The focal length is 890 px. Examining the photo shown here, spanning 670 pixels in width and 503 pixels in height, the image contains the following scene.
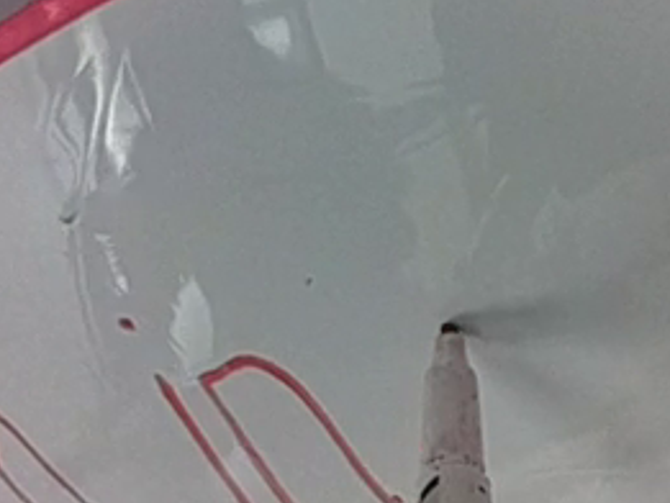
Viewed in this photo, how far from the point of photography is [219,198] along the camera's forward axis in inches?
5.71

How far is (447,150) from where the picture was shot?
130mm

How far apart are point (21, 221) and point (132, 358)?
0.04 meters

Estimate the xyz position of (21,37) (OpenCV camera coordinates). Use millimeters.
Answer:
(-52, -34, 136)

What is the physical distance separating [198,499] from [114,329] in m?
0.05

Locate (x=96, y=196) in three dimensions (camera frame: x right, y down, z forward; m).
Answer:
(-0.042, -0.009, 0.152)

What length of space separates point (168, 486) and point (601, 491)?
9.5 centimetres

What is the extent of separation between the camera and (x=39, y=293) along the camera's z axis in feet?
0.56

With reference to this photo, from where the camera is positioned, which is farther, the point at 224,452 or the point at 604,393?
the point at 224,452

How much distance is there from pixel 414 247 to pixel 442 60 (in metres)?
0.03

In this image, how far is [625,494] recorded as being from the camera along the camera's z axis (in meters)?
0.16

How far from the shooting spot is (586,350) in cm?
14.5

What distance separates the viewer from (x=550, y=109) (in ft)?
0.40

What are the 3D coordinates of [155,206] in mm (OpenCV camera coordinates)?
(-31, -7, 150)

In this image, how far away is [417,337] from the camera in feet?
0.50

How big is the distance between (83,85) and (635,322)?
98mm

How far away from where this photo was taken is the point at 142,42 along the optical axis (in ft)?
0.43

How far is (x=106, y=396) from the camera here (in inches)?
7.18

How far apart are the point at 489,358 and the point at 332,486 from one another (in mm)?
50
